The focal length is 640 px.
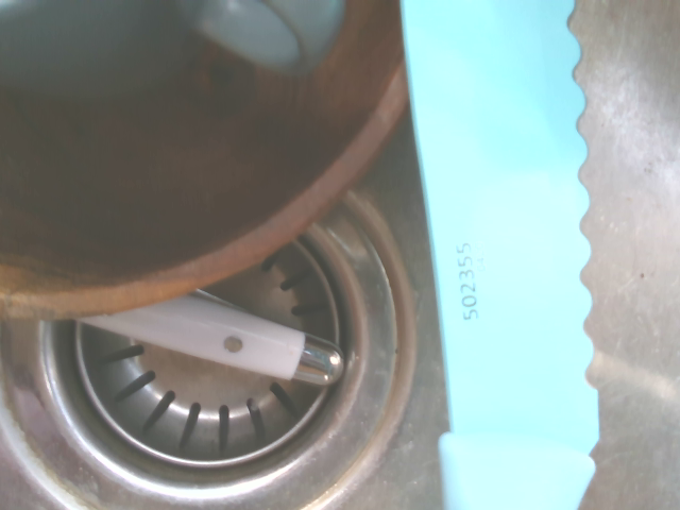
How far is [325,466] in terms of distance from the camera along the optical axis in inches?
7.31

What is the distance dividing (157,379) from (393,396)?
71mm

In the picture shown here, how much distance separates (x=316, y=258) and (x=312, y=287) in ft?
0.040

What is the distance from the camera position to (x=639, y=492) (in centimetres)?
18.8

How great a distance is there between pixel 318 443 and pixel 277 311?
0.040m

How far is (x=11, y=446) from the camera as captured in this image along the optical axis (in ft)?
0.576

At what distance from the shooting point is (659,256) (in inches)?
7.50

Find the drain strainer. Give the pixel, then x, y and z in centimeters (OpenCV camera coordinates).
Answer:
(214, 425), at (-3.8, 5.1, 19.5)

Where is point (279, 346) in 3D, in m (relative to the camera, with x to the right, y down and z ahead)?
(-0.016, 0.024, 0.173)

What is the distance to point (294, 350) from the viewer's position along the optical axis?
17.4 centimetres

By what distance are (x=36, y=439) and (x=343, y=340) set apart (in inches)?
3.48

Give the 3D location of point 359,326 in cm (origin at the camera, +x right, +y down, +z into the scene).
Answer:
(0.6, 2.0, 18.7)

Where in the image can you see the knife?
(499, 244)

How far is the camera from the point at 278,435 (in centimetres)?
19.6

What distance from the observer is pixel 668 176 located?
0.185 metres

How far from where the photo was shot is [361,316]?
7.36 inches
